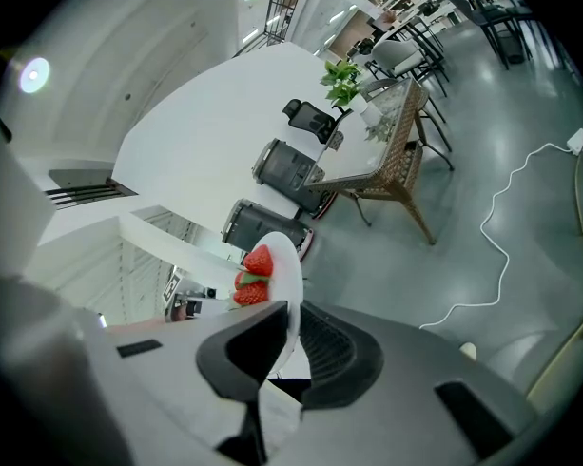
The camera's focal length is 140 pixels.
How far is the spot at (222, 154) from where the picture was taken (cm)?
191.0 centimetres
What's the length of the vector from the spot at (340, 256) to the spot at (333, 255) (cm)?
9.2 centimetres
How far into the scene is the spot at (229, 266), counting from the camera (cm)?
165.4 centimetres
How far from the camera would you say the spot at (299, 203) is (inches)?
71.3 inches
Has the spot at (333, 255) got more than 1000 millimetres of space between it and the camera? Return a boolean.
true
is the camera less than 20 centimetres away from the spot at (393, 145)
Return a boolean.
false
